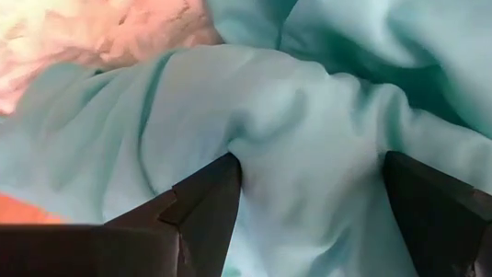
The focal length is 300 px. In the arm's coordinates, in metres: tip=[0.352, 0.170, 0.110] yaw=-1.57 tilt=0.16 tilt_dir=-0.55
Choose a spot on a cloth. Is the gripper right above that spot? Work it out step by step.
Cloth: at (203, 103)
Where the gripper would land: (311, 164)
Error right in the picture ≈ -0.038 m
Error up in the picture ≈ 0.023 m
Picture right, in the arm's axes = (cos(yaw), sin(yaw)) = (cos(-1.57), sin(-1.57)) = (0.001, -1.000)
Picture up, in the arm's axes = (-sin(yaw), cos(yaw)) = (1.000, 0.001)
Move = error right × picture right + error up × picture up = -0.038 × (0.001, -1.000) + 0.023 × (1.000, 0.001) = (0.023, 0.038) m
Target = tip + move = (0.352, 0.170) + (0.023, 0.038) = (0.375, 0.208) m
Distance to move = √(0.023² + 0.038²) = 0.044 m
Lined up (within 0.02 m)? 0.044 ≥ 0.02, so no
